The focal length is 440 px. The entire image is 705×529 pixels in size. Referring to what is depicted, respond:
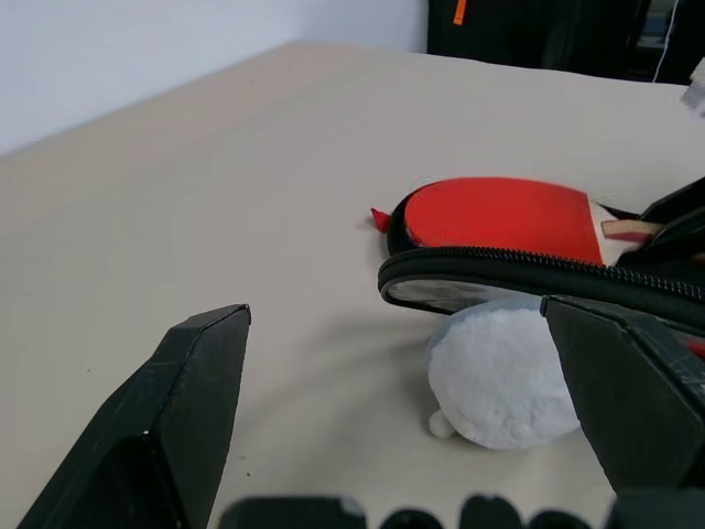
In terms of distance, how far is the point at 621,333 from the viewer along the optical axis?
2.94 inches

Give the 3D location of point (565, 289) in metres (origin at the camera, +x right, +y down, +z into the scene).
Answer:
(0.056, 0.005, 0.114)

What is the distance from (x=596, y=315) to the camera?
0.273ft

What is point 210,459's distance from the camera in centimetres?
7.4

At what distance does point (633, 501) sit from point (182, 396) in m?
0.06

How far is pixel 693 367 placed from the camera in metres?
0.07

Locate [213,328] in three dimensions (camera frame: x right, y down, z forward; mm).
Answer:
(-26, 11, 81)

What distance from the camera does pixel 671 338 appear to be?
2.82 inches

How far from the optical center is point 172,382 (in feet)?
0.21

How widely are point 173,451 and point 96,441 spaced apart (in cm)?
1.0

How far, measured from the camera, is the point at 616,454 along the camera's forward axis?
0.252 ft

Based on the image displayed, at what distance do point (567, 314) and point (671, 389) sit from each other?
32mm

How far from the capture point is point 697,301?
0.11 metres

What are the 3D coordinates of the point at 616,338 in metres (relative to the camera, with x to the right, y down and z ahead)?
(0.046, 0.012, 0.076)

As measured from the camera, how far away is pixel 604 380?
0.263 ft
